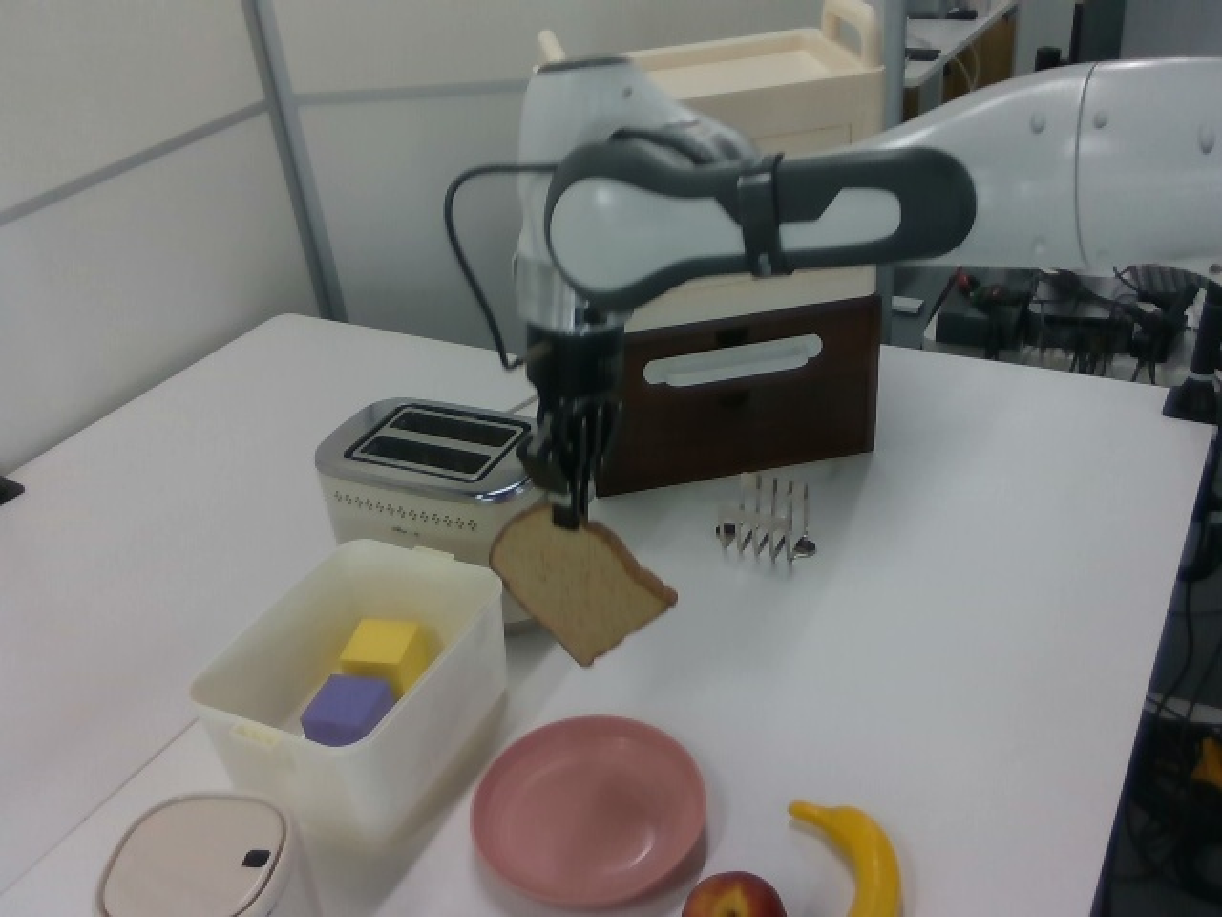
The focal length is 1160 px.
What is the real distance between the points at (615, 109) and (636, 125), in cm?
1.7
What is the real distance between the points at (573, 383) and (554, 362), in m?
0.02
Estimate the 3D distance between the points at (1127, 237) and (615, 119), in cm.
33.3
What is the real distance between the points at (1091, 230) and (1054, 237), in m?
0.02
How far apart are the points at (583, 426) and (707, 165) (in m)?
0.24
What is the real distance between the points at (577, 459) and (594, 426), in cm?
3.1
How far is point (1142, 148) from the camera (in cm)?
58.5
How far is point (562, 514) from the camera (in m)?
0.94
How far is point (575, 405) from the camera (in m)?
0.89
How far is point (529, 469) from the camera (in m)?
0.90
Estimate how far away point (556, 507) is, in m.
0.94
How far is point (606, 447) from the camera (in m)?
0.96
